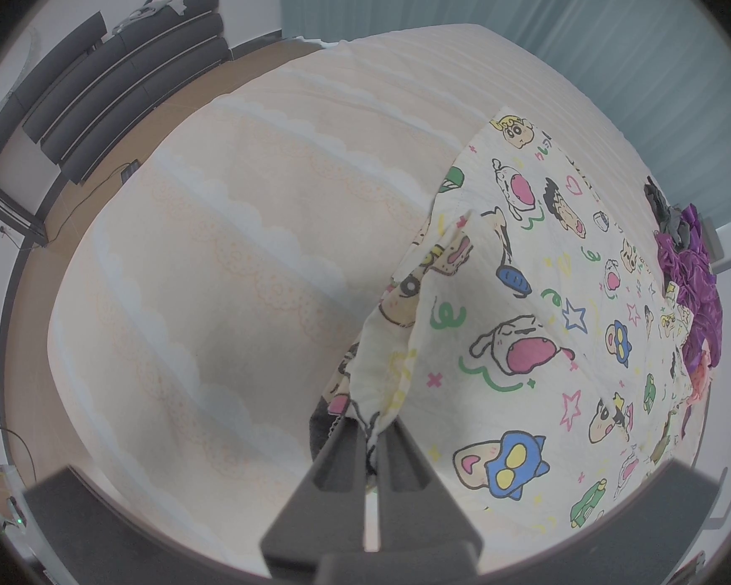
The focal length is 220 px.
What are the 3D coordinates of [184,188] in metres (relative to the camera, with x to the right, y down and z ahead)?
(-0.120, -0.068, 0.110)

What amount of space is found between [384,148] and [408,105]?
77mm

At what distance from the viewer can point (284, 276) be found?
10.4cm

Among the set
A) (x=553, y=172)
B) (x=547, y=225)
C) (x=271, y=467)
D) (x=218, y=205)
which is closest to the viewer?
(x=271, y=467)

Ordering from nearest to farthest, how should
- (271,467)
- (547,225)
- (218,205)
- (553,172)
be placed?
(271,467), (218,205), (547,225), (553,172)

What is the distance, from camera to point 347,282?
108 millimetres

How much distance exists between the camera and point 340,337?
3.93 inches

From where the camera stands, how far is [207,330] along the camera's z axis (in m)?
0.091

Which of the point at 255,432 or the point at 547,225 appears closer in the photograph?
the point at 255,432

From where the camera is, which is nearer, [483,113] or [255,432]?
[255,432]

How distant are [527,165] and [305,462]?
0.884ft

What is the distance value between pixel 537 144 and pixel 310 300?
0.274 m

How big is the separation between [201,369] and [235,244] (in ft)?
0.214

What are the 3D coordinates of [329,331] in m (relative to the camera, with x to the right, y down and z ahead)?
(-0.017, 0.018, 0.100)

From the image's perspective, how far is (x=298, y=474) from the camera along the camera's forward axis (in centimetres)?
7.9

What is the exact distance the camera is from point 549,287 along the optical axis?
11.8 cm

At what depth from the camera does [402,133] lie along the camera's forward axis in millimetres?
145

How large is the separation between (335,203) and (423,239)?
0.054 metres

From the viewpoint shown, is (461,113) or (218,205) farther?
(461,113)

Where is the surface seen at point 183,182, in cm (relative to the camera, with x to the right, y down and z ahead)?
(-12.4, -7.5, 11.2)

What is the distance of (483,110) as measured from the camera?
17.6cm

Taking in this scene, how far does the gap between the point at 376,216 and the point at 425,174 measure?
0.173 ft

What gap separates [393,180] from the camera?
0.129 metres
